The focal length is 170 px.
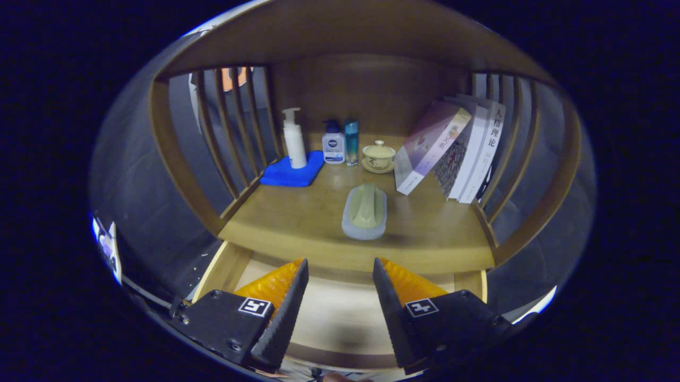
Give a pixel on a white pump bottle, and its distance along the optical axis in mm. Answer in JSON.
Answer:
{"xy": [294, 138], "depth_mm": 395}

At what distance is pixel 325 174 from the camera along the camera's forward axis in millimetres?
434

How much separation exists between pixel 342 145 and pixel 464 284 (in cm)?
48.1

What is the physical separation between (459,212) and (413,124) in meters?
0.274

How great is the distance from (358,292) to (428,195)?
281mm

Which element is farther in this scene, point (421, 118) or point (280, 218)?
point (421, 118)

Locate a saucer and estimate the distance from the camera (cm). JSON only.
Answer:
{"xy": [384, 171], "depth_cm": 41.6}

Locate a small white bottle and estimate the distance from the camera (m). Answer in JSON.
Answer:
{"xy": [333, 144], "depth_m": 0.436}

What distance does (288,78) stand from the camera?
337 millimetres

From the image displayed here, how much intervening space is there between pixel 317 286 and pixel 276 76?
0.603 metres

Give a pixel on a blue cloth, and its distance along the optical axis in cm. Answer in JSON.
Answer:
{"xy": [291, 171], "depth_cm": 41.6}

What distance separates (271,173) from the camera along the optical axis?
1.321 ft

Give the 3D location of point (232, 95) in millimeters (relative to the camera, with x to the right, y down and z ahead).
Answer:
(-249, -250, 250)

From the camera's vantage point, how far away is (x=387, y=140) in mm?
436

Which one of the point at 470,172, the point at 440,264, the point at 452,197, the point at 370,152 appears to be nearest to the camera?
the point at 440,264

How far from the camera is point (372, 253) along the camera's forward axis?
24.2cm

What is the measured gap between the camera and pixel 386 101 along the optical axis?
356 mm

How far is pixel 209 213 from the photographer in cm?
24.2

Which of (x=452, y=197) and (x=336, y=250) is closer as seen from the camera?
(x=336, y=250)

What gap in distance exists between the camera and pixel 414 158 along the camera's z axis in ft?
1.075

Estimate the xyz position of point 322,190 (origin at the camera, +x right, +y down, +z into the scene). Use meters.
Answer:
(-0.049, -0.007, 0.380)

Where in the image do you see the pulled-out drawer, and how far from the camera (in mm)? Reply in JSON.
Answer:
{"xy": [340, 312], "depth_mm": 248}

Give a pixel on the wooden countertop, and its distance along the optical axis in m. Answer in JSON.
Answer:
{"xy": [297, 217], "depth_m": 0.311}
